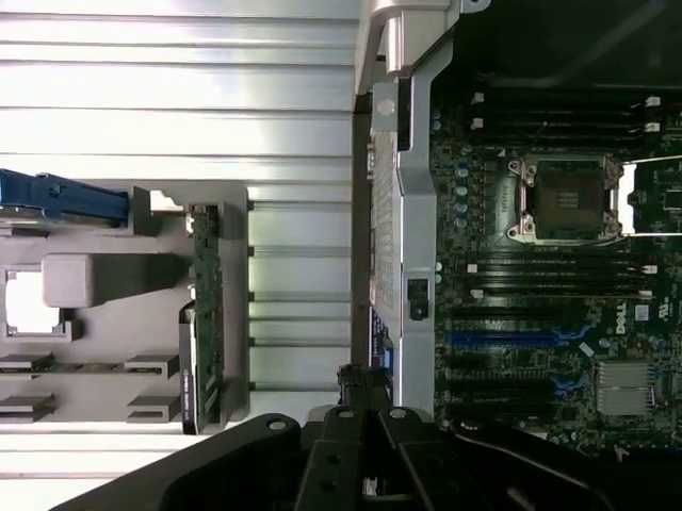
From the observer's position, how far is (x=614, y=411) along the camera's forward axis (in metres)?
0.35

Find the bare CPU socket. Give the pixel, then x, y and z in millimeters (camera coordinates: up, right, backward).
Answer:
(565, 196), at (54, 188, -347)

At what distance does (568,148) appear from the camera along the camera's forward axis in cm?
34.6

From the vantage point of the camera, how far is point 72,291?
22.0cm

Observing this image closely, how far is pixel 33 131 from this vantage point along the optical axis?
1.188 feet

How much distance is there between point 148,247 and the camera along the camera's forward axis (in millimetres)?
358

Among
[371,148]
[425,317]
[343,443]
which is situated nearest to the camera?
[343,443]

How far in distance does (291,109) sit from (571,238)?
0.26m

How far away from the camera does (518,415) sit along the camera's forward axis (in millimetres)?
353

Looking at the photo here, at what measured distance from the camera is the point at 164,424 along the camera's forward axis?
14.59 inches

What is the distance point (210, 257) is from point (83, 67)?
0.21m

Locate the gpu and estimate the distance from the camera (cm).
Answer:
[204, 310], 29.5 cm

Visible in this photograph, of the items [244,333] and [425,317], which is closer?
[425,317]

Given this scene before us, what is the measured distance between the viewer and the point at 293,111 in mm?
361

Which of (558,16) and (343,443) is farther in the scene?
(558,16)

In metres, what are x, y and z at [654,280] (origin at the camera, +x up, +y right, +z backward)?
(-0.017, 0.265, -0.349)

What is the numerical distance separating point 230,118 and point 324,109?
0.08 m

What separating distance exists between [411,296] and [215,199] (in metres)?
0.22

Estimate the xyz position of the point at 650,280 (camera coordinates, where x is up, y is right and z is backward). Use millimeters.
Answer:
(-16, 259, -346)
